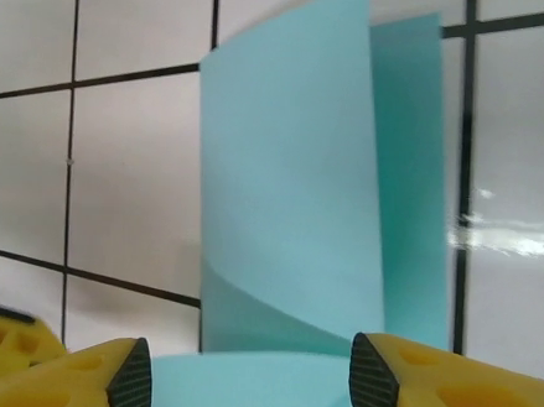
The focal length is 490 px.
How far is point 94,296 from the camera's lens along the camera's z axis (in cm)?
24.5

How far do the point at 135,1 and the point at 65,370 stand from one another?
19.9 centimetres

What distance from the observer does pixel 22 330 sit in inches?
7.38

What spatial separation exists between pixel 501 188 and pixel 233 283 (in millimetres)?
102

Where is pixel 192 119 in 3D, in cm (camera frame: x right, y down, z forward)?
(-3.4, -3.6, 20.7)

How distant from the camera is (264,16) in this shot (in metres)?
0.186

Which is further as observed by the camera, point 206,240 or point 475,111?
point 206,240

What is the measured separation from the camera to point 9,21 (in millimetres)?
293

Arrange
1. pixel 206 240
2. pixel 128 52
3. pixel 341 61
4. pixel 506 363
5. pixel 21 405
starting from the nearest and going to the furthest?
pixel 21 405 < pixel 506 363 < pixel 341 61 < pixel 206 240 < pixel 128 52

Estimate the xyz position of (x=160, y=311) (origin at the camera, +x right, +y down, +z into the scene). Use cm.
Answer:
(-5.0, 4.8, 21.9)

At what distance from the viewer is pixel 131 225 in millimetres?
229

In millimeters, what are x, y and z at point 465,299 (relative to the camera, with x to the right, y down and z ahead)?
(57, 28, 149)

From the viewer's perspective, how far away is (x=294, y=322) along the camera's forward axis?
0.586 ft

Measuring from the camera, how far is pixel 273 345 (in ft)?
0.605

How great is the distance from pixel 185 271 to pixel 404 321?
0.312 ft

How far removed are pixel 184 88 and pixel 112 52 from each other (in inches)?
2.18

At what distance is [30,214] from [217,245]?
0.475 feet

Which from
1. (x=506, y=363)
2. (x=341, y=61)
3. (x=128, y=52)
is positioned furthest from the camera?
(x=128, y=52)

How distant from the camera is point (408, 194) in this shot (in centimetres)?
15.7

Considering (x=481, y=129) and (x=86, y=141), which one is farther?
(x=86, y=141)

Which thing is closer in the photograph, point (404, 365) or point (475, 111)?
point (404, 365)

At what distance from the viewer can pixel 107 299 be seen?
0.787 feet

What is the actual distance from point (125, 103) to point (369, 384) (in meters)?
0.186
